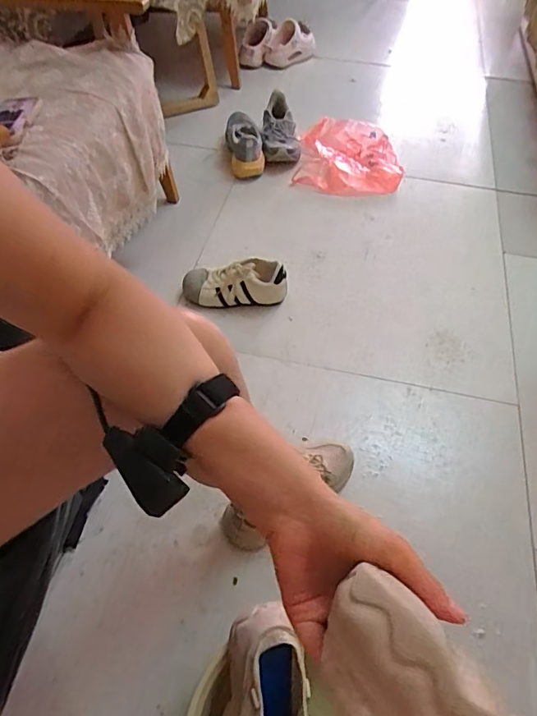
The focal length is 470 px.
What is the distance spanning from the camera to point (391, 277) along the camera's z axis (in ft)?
3.918

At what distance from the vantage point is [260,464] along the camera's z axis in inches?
13.33

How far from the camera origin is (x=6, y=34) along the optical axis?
45.71 inches

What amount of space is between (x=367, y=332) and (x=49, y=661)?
0.850 meters

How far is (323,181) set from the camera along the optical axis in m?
1.416

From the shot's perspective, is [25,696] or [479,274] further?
[479,274]

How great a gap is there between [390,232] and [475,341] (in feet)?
1.415

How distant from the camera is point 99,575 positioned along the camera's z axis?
78.8 centimetres

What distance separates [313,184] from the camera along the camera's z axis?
142.5 centimetres

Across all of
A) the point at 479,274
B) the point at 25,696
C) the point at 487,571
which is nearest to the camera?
the point at 25,696

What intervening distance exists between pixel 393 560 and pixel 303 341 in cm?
78.3

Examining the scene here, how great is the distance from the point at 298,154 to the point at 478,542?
116.9cm

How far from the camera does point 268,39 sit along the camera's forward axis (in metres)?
1.892

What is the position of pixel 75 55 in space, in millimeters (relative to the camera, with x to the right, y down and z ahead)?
(-410, -644, 1010)

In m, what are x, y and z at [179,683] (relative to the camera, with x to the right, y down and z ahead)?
(-0.132, 0.484, 0.705)

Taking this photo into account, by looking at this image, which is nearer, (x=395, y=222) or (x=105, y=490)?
(x=105, y=490)

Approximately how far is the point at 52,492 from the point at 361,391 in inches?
27.49

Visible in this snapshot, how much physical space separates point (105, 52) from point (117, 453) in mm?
1026

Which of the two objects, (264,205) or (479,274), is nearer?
(479,274)

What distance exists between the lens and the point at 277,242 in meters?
1.337

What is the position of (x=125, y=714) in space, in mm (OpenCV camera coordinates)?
(-205, 509, 677)

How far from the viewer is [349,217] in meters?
1.325

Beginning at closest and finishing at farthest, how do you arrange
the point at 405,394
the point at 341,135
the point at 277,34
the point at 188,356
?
the point at 188,356 < the point at 405,394 < the point at 341,135 < the point at 277,34
